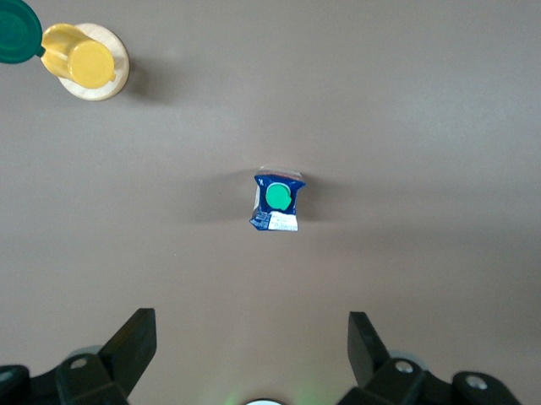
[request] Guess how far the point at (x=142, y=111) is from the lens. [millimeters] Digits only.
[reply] 609
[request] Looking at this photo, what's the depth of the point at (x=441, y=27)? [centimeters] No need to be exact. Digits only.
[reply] 58
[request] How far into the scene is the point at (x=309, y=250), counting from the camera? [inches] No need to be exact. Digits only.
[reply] 26
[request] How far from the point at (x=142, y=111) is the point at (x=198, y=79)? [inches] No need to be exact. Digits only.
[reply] 5
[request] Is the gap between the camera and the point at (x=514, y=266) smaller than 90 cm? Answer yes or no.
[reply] yes
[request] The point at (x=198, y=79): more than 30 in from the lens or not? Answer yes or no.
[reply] no
